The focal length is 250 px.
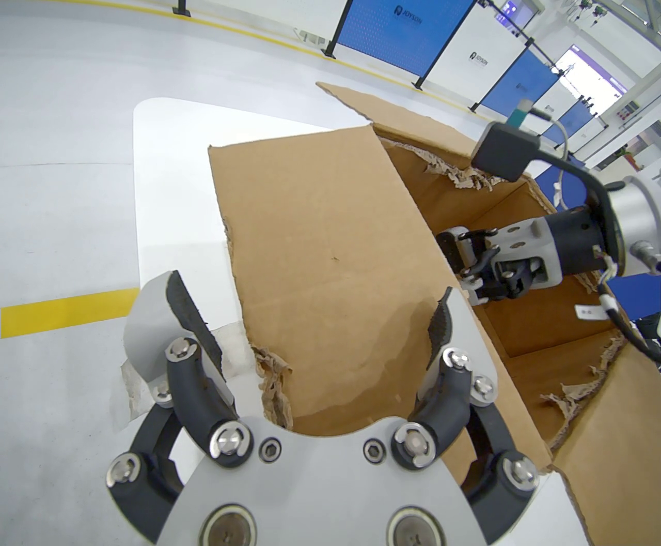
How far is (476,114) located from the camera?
3935 mm

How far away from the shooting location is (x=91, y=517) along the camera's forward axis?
532 mm

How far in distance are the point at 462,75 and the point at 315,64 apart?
2.392m

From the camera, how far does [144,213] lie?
249 millimetres

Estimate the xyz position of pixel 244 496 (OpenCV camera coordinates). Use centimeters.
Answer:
(-1.6, 4.5, 4.9)

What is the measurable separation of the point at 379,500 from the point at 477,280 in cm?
22.4

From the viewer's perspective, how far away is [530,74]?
11.388 feet

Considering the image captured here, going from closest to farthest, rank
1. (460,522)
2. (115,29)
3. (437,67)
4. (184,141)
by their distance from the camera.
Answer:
(460,522) < (184,141) < (115,29) < (437,67)

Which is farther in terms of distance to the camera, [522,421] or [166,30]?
[166,30]

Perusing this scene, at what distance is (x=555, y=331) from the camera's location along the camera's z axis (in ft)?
1.015

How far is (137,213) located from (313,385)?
25.5 cm

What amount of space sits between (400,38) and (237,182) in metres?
3.761

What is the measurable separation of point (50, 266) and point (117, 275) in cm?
20.4

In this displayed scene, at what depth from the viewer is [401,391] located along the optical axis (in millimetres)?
112

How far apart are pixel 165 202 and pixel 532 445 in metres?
0.352

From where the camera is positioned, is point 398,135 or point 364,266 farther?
point 398,135

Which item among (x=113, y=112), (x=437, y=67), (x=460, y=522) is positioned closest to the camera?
(x=460, y=522)

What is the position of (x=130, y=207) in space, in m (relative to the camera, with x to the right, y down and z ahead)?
(-0.758, -0.285, 0.956)

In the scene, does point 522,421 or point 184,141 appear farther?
point 184,141

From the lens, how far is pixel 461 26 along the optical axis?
2676 millimetres

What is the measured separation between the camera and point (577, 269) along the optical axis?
7.38 inches

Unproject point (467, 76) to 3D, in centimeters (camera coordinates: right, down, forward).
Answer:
(207.6, -285.4, 327.7)

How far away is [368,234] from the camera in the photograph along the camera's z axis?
0.135m
